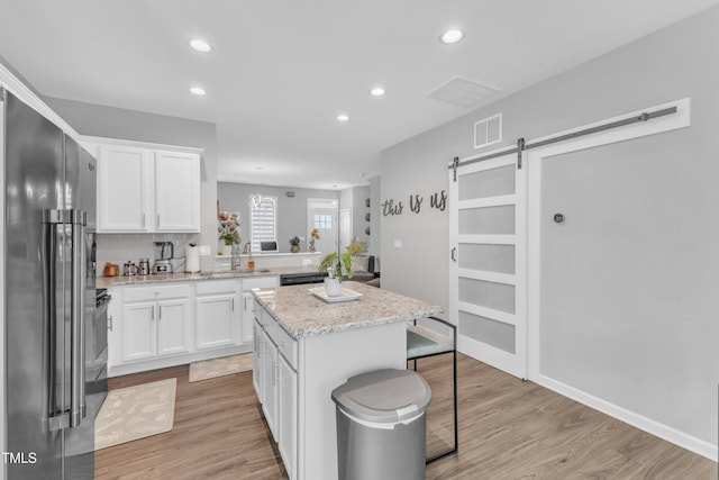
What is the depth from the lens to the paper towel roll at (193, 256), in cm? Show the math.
Edges: (192, 243), (192, 273)
Real size across the line of sight ~ 34.3 cm
Size in the image = 273 - 243 = 30 px
Focal length ~ 330 px
Distance = focal length * real size / size in the image = 330 * 34.3 / 30 = 377.3 cm
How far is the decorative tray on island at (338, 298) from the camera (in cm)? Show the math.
Edges: (309, 293), (362, 295)
Real size across the line of sight ~ 35.7 cm
Size in the image = sqrt((362 - 309)**2 + (295 - 293)**2) = 53 px
Distance = focal length * real size / size in the image = 330 * 35.7 / 53 = 222.3 cm
